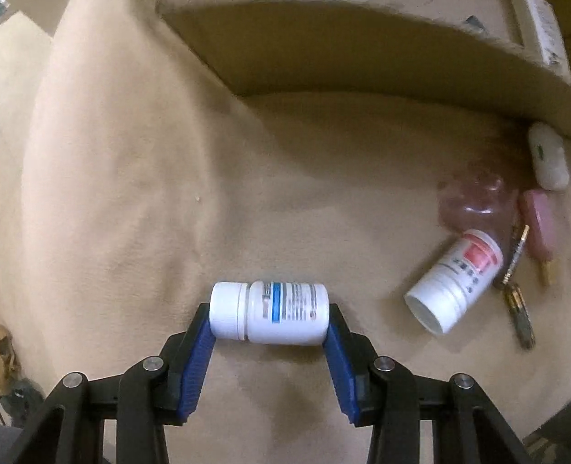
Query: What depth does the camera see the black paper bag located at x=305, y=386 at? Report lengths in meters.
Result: The camera can't see the black paper bag from here.
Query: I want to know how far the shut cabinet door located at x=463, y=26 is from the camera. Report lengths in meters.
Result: I can't tell, because I don't see any shut cabinet door.
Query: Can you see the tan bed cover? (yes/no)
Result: yes
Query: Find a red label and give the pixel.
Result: x=479, y=256
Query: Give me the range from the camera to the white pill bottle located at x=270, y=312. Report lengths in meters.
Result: around 0.101 m
